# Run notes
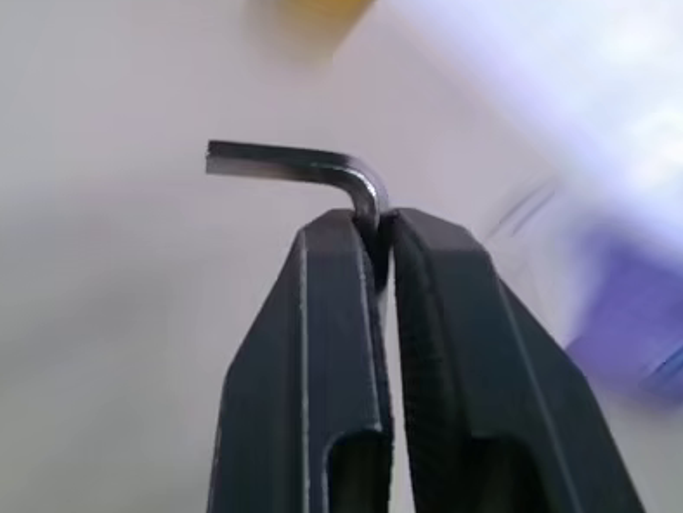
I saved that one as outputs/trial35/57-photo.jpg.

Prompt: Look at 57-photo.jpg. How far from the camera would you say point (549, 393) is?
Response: about 0.068 metres

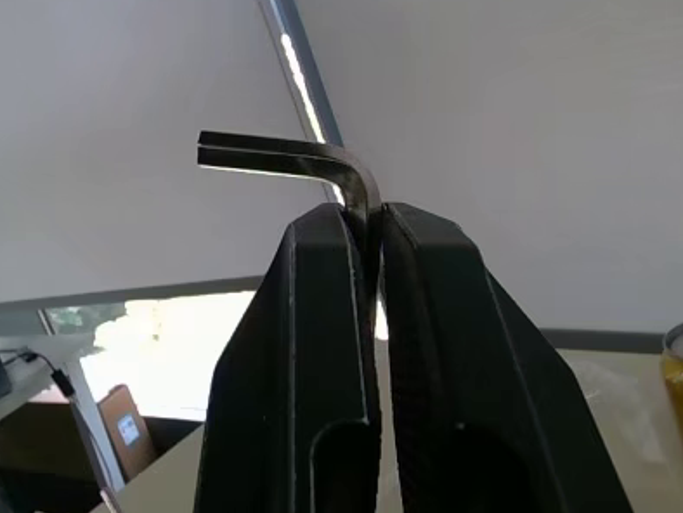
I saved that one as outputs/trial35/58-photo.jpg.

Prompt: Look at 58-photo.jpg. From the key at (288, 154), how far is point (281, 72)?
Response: about 0.736 metres

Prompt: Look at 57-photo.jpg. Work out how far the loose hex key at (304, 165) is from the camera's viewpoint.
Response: about 0.101 metres

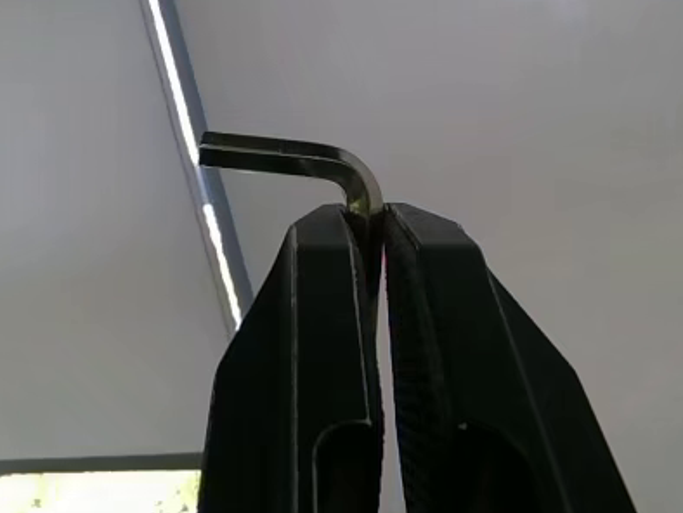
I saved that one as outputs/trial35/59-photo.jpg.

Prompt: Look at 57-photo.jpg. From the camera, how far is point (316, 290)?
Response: about 0.074 metres

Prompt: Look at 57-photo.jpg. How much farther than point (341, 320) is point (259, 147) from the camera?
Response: about 0.031 metres

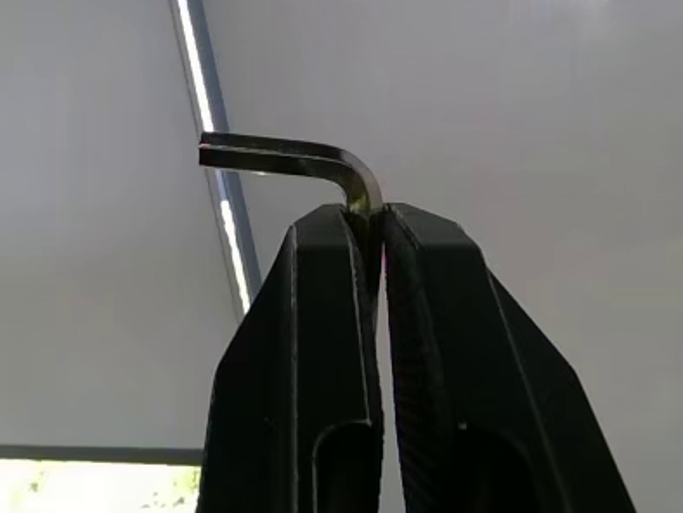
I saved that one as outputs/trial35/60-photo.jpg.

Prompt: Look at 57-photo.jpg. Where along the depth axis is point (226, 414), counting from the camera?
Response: about 0.065 metres

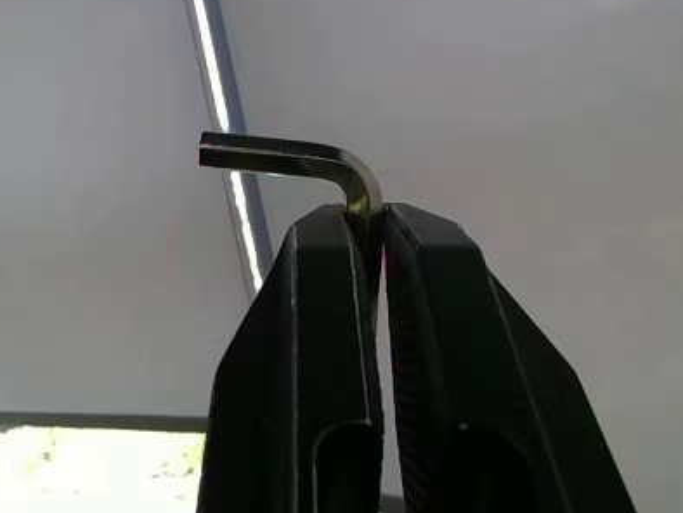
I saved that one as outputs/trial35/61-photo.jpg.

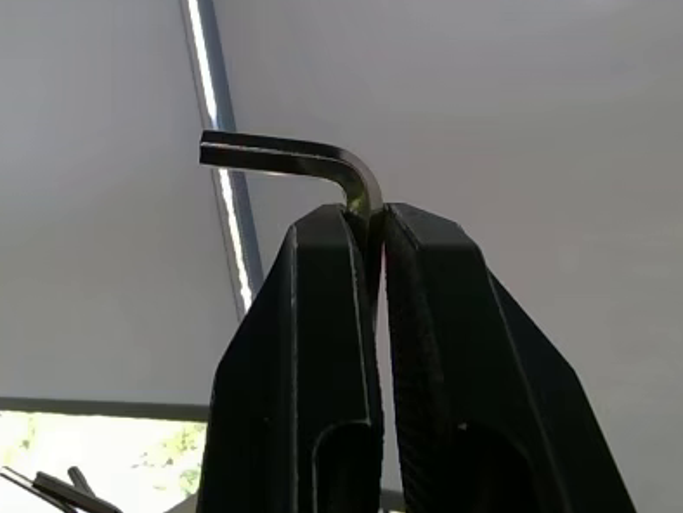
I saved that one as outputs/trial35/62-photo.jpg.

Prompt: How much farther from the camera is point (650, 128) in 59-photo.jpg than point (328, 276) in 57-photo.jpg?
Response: 0.491 metres

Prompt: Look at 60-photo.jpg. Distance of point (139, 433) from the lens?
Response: about 0.909 metres

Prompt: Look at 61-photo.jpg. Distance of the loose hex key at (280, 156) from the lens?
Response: about 0.102 metres

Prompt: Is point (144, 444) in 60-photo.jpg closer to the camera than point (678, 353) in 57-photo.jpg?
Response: no

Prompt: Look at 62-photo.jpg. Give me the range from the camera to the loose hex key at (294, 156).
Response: about 0.105 metres

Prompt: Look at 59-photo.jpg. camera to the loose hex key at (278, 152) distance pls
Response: about 0.108 metres

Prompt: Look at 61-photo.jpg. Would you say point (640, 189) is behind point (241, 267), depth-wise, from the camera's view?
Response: no

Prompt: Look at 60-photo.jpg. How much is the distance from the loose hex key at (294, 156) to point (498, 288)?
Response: about 0.042 metres

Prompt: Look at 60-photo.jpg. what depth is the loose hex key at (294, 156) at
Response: about 0.106 metres

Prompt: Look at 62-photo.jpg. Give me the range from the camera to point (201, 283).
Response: about 0.830 metres

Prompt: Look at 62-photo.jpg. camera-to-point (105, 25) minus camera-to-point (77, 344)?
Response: about -0.136 metres

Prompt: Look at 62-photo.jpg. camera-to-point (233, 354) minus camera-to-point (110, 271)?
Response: about -0.811 metres

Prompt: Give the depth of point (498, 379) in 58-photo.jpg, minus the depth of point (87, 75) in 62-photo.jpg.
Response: -0.761 metres

